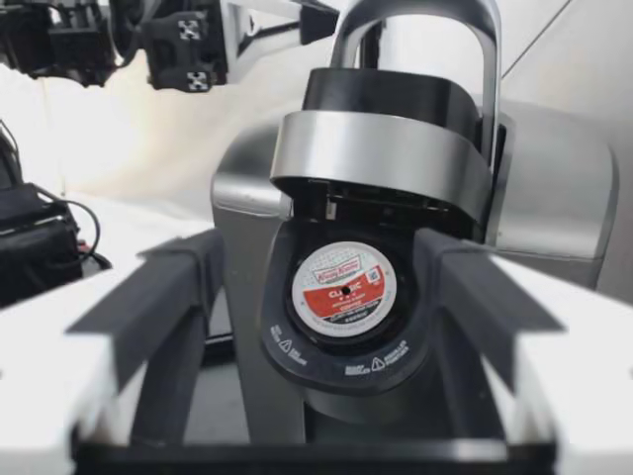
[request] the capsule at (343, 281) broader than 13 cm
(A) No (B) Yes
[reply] (A)
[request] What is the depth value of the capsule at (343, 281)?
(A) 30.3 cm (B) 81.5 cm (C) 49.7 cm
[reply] (A)
